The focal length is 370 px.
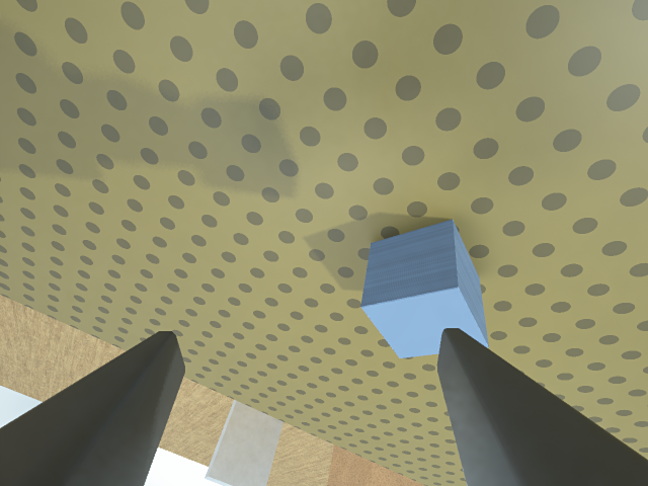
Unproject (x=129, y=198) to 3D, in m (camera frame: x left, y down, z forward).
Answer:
(0.114, -0.026, 0.216)

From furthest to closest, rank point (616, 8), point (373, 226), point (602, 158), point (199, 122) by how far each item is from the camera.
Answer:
point (373, 226)
point (199, 122)
point (602, 158)
point (616, 8)

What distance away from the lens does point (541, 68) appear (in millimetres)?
129

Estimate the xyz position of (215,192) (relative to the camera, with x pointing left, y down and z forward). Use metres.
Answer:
(0.059, -0.027, 0.199)

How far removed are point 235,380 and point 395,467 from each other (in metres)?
0.226

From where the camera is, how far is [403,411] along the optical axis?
330mm

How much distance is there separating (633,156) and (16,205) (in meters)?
0.335

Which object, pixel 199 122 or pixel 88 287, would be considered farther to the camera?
pixel 88 287

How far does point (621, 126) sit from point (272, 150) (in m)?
0.139

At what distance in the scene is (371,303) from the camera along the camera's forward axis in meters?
0.167

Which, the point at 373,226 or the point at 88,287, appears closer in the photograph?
the point at 373,226

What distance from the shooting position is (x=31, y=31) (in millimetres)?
158

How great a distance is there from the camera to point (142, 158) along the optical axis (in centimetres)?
19.3

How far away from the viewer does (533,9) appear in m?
0.119

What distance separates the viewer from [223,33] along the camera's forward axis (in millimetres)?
143

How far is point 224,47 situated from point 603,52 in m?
0.136

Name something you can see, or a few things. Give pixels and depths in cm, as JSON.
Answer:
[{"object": "block", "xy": [423, 290], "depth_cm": 15.7}]

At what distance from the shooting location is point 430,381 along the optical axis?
28.6 centimetres
